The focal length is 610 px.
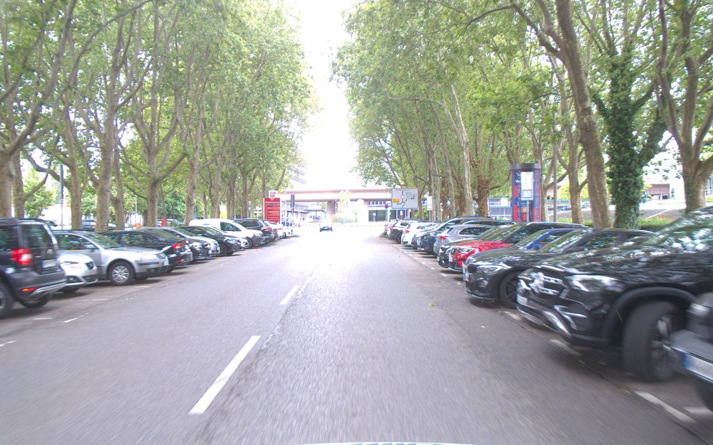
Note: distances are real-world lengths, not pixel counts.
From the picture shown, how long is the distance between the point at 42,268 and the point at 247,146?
38.0 meters

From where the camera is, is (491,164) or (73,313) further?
(491,164)

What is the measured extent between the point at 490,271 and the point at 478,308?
69 centimetres

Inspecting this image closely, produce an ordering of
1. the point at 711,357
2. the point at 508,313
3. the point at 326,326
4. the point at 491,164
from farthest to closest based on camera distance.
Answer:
the point at 491,164
the point at 508,313
the point at 326,326
the point at 711,357

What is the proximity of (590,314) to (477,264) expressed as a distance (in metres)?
5.20

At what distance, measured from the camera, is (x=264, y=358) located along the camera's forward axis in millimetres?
6927

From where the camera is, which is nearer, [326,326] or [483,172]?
[326,326]

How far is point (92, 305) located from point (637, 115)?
3540cm

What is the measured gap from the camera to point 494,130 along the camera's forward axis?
90.3 feet

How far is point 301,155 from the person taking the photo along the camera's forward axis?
77.2 meters

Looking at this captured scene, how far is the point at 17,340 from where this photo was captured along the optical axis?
8471 mm

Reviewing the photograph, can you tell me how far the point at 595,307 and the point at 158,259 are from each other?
12854mm

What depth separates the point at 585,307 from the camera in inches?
242

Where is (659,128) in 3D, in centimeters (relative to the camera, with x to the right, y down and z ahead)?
(1621, -480, 3231)

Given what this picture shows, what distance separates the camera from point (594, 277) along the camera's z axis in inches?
245

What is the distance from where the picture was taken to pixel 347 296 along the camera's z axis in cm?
1219

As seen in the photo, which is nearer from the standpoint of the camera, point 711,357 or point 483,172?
point 711,357

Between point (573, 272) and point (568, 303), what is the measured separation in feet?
1.45

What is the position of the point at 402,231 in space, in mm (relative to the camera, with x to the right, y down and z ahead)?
(3055, 538, 40411)

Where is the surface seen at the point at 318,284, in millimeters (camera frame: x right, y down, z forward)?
(-905, 1406, 14488)

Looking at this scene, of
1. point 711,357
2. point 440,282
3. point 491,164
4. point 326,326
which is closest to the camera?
point 711,357

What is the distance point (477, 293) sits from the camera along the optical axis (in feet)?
36.9

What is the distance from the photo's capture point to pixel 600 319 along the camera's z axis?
601 cm
